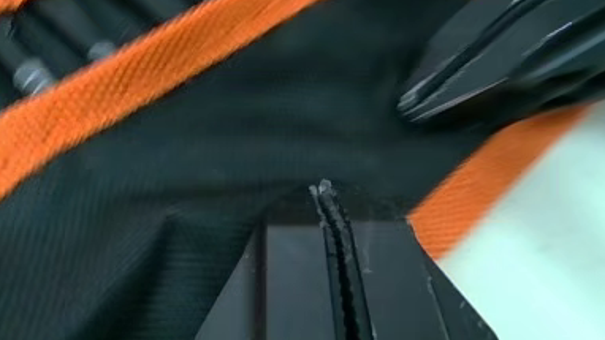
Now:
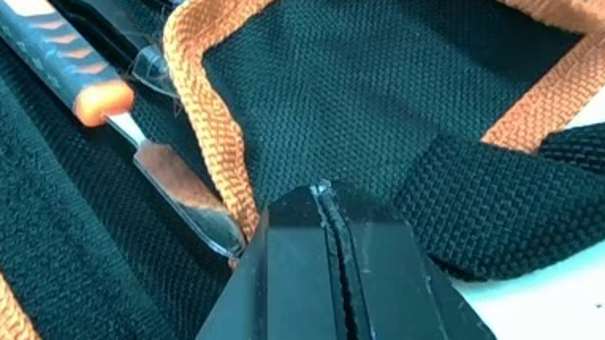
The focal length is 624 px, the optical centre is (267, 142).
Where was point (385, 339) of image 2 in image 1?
on the gripper
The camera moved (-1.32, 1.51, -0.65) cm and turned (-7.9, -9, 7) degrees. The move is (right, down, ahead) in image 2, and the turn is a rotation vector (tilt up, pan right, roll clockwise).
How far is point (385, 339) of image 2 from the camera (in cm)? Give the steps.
In image 1: it moves with the camera, so can't triangulate
Depth by eye ~ 6.2 cm
